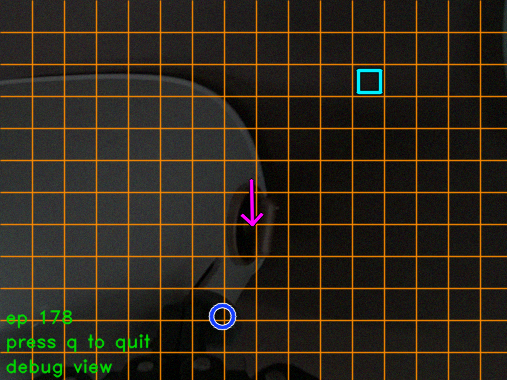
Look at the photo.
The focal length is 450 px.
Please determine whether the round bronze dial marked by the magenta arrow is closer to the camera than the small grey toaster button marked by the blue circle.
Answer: no
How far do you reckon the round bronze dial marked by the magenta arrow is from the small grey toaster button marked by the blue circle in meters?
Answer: 0.068
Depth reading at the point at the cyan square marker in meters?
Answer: 0.202
